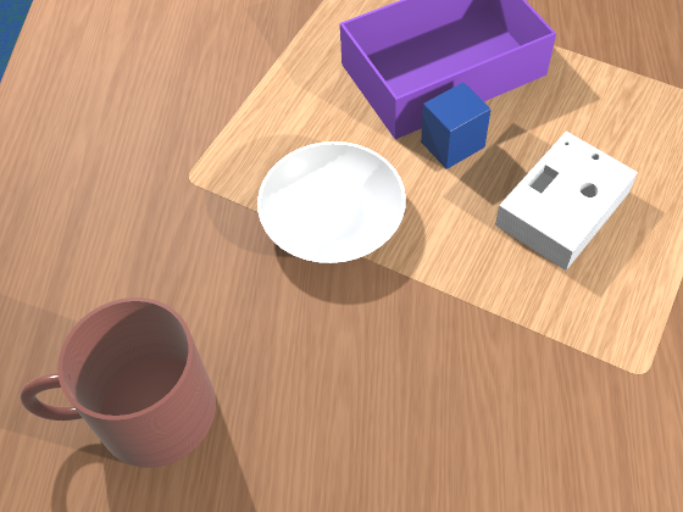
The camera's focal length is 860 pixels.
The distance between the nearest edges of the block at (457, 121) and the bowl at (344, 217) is 5.0 cm.
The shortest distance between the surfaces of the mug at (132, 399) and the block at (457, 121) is 28.0 cm.
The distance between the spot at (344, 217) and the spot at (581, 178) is 20.7 cm.
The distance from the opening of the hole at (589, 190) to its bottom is 1.1 cm.
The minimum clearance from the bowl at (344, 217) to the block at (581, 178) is 7.9 cm.
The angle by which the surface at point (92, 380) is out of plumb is 0°.
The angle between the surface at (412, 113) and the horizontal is 90°.
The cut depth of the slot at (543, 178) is 1.1 cm.
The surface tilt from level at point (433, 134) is 90°.
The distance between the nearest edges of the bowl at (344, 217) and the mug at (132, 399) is 11.1 cm.
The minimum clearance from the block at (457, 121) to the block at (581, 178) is 5.7 cm.
